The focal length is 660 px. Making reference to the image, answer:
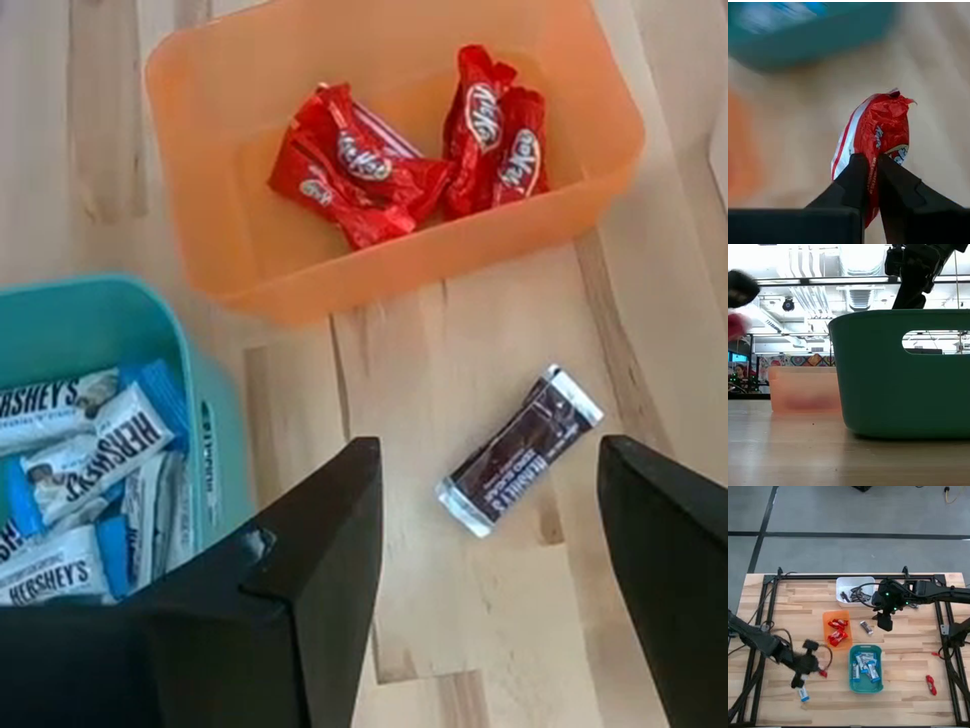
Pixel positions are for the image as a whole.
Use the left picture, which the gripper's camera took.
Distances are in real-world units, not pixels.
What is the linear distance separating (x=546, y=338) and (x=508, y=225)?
62 mm

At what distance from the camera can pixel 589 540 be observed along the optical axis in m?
0.265

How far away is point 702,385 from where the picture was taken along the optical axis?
268mm

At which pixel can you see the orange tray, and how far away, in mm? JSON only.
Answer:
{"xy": [219, 91], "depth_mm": 316}

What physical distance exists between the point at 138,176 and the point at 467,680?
0.955ft

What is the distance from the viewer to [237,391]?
0.307 metres

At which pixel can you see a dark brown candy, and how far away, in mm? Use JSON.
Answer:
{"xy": [520, 449], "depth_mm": 268}

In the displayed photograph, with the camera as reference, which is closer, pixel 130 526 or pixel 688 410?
pixel 688 410

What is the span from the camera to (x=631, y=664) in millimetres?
251

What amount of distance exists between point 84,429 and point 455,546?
0.566ft

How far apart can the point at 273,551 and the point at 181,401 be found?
0.229 m

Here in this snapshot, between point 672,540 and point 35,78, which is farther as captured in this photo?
point 35,78

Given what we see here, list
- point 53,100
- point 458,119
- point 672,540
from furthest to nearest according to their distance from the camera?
point 53,100, point 458,119, point 672,540

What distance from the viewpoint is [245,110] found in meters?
0.332

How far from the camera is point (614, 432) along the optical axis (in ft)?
0.895

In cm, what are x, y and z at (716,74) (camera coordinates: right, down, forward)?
(17.2, -14.2, 29.8)

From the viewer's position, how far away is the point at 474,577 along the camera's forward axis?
0.895ft

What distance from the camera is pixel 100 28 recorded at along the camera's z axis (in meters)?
0.386

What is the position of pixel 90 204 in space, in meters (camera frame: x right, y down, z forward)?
(-0.140, -0.082, 0.359)
